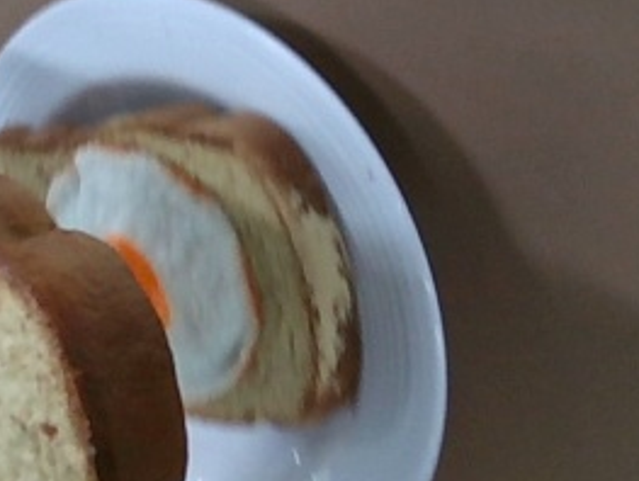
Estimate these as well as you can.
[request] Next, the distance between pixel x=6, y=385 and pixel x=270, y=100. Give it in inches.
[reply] 5.7 in
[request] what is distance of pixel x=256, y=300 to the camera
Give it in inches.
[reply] 11.2 in
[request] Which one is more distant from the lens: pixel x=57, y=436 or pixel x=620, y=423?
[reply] pixel x=620, y=423
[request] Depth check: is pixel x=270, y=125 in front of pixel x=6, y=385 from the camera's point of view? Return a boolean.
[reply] false
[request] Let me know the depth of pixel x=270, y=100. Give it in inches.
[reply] 11.0 in
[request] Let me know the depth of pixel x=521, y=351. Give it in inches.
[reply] 11.5 in
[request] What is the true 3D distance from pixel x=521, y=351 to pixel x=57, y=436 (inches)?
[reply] 6.9 in
